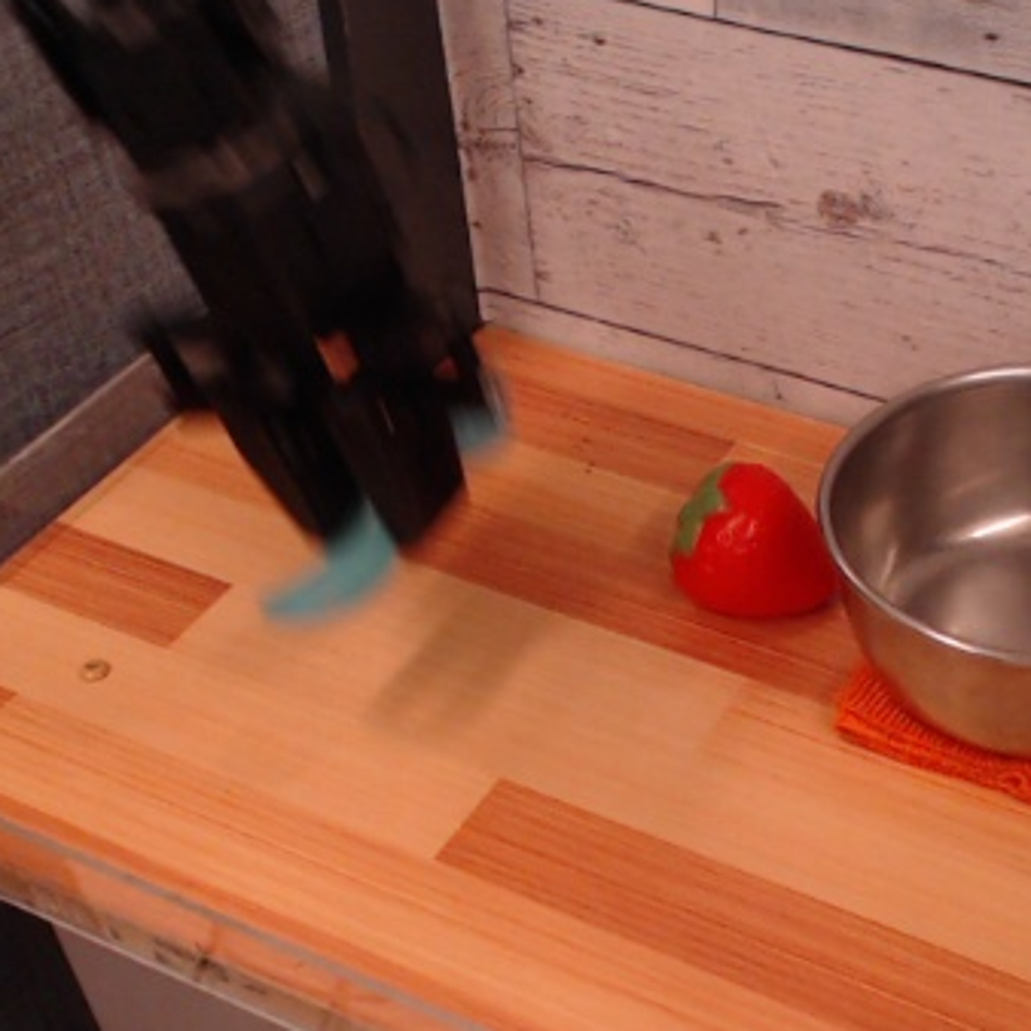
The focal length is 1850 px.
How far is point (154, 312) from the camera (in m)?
0.463
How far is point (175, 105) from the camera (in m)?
0.398
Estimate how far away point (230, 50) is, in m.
0.402
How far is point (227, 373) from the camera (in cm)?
46.1
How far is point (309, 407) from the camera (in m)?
0.460
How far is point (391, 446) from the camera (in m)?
0.447
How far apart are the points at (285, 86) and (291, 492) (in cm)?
9.9
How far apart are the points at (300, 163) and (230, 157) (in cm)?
2.1
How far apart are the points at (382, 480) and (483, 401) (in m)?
0.038
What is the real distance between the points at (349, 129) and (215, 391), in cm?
7.2
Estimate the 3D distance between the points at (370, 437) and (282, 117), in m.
0.075
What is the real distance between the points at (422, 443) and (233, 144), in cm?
9.1
